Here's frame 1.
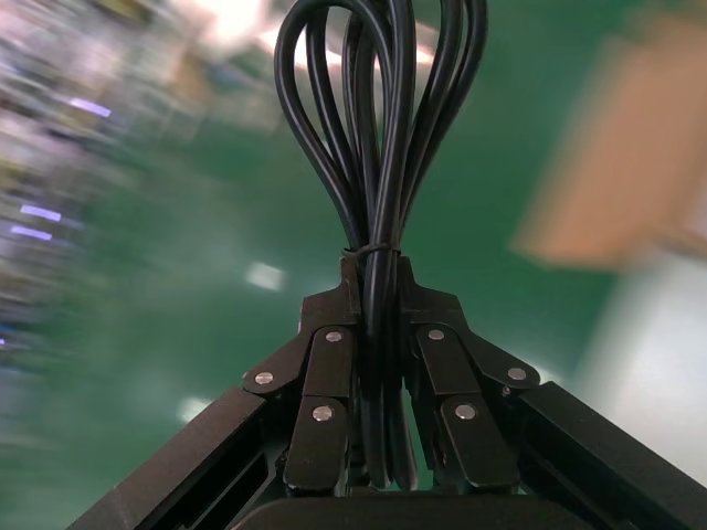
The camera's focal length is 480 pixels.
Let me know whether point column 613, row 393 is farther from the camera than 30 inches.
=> no
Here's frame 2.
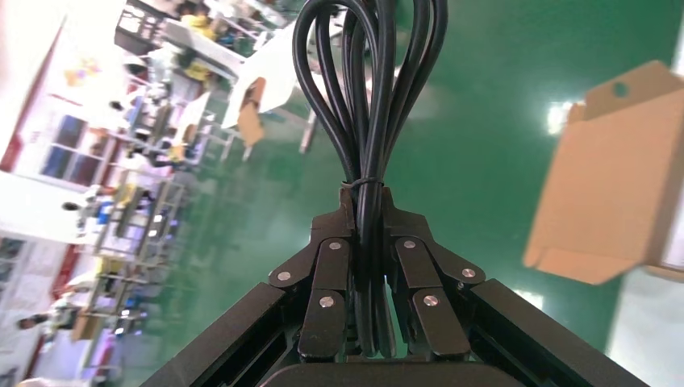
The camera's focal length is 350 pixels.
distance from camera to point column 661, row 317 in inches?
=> I'd say 17 inches.
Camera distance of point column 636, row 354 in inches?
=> Estimated at 17 inches.
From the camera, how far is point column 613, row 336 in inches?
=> About 18 inches.
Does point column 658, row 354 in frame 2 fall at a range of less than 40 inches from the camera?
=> yes
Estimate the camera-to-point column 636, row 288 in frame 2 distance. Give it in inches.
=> Depth: 18 inches.
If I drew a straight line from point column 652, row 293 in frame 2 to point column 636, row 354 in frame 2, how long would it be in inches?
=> About 3 inches apart.
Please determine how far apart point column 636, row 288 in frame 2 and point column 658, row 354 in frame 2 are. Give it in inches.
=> Around 3 inches.
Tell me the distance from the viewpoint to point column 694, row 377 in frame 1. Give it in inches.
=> The depth is 17 inches.
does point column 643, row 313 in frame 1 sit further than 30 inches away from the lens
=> no
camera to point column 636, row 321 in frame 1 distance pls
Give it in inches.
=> Roughly 20 inches from the viewpoint.
